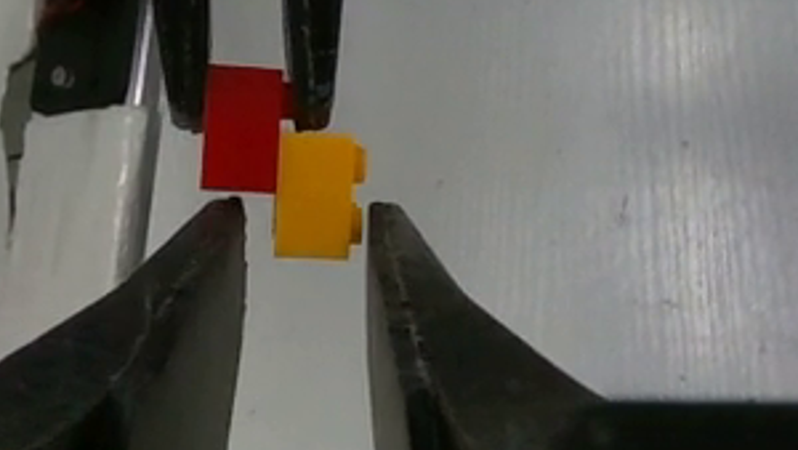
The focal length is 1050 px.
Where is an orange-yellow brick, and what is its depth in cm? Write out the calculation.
Location: (320, 195)
Edge pixels: (315, 256), (323, 131)
Size in the image = sqrt((323 - 315)**2 + (256 - 131)**2) = 125 px
Real size ~ 1.6 cm
Depth = focal length * real size / size in the image = 1050 * 1.6 / 125 = 13.4 cm
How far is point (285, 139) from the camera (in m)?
0.132
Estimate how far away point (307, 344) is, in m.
0.430
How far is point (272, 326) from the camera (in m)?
0.444
